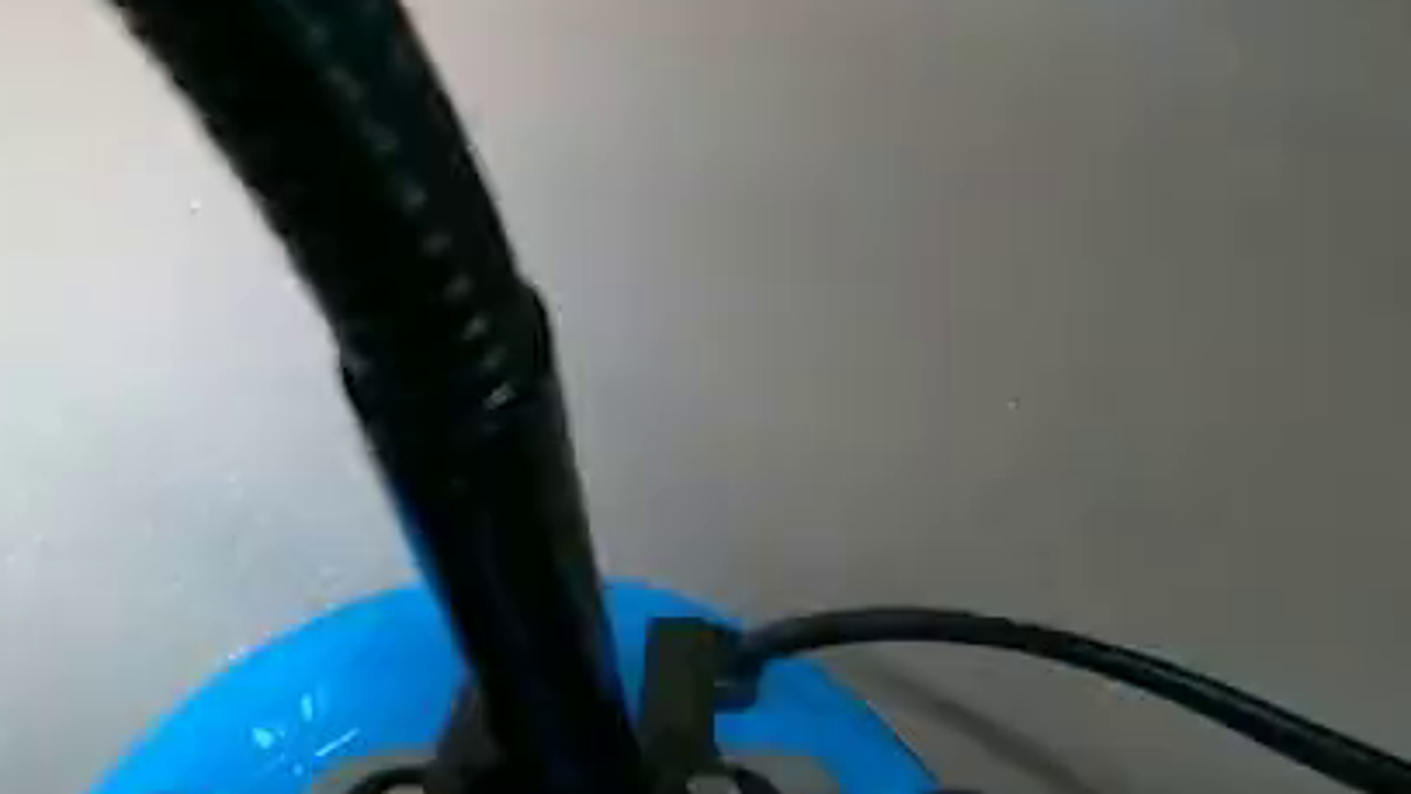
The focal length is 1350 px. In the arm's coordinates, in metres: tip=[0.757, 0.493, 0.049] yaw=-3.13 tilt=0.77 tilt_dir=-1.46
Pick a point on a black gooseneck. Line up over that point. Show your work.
Black gooseneck: at (379, 136)
Where the gripper would land: (603, 677)
Error right in the image ~ 0.008 m, ignoring height (the point only appears left of the landing spot because of the viewpoint)
Error up in the image ~ -0.014 m, ignoring height (the point only appears above the landing spot because of the viewpoint)
Image right, in the arm's axes = (cos(yaw), sin(yaw)) = (cos(-3.13), sin(-3.13)) = (-1.000, -0.012)
Image up, in the arm's axes = (-sin(yaw), cos(yaw)) = (0.012, -1.000)
Move = error right * image right + error up * image up = 0.008 * (-1.000, -0.012) + (-0.014) * (0.012, -1.000) = (-0.008, 0.014) m
New position = tip + move = (0.757, 0.493) + (-0.008, 0.014) = (0.749, 0.507) m
Distance to move = sqrt((-0.008)**2 + 0.014**2) = 0.016 m
Already lined up (within 0.02 m)? 0.016 < 0.02, so yes
